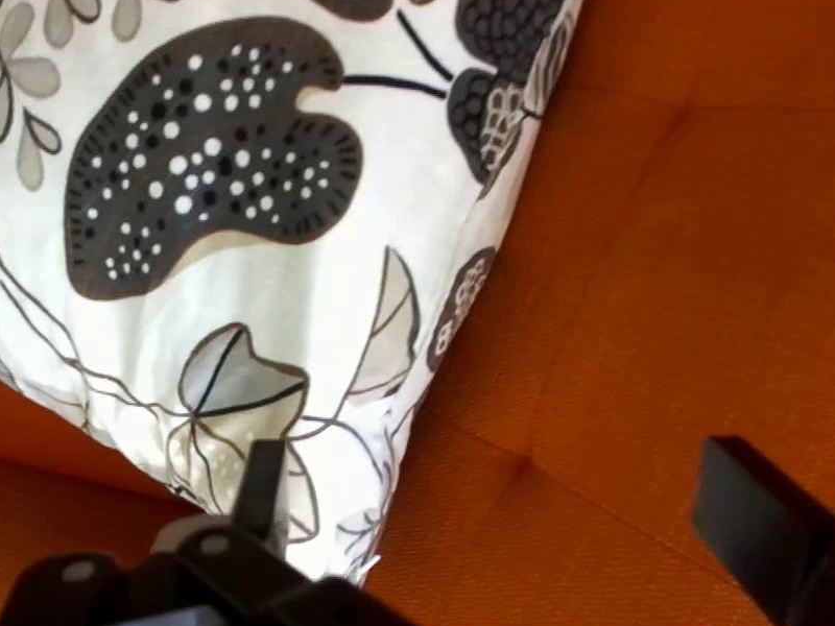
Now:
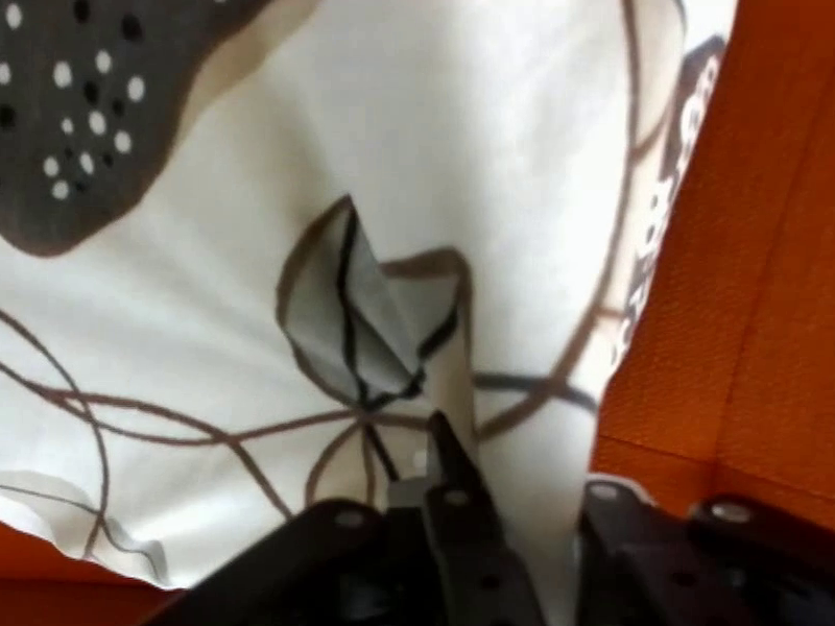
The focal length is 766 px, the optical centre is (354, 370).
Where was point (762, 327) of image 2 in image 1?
[565, 359]
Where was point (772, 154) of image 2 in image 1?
[595, 229]
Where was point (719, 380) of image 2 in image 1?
[534, 395]
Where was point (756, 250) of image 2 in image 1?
[572, 301]
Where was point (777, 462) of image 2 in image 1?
[555, 462]
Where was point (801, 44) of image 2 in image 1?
[627, 147]
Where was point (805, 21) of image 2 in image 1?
[632, 129]
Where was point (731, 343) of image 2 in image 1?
[545, 369]
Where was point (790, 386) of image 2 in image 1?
[573, 406]
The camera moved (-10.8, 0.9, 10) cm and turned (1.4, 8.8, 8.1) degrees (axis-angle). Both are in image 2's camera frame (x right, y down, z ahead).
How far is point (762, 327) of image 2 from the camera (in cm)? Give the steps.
In image 1: (565, 359)
Lens distortion: small
Corrected for the turn = (565, 359) rotated by (-1.4, -8.8, -8.1) degrees = (441, 357)
Shift in x = 441 - 762 = -321 px
Pixels from centre = 441 - 354 = 87 px
Depth = (focal length * move right - pixels from centre * move ahead) / shift = (766 * (-10.8) - 87 * 10) / (-321) = (-8272.8 - 870) / (-321) = -9142.8 / (-321) = 28.5 cm
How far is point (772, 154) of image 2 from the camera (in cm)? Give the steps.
In image 1: (595, 229)
Lens distortion: small
Corrected for the turn = (595, 229) rotated by (-1.4, -8.8, -8.1) degrees = (450, 229)
Shift in x = 450 - 772 = -322 px
Pixels from centre = 450 - 354 = 96 px
Depth = (focal length * move right - pixels from centre * move ahead) / shift = (766 * (-10.8) - 96 * 10) / (-322) = (-8272.8 - 960) / (-322) = -9232.8 / (-322) = 28.7 cm
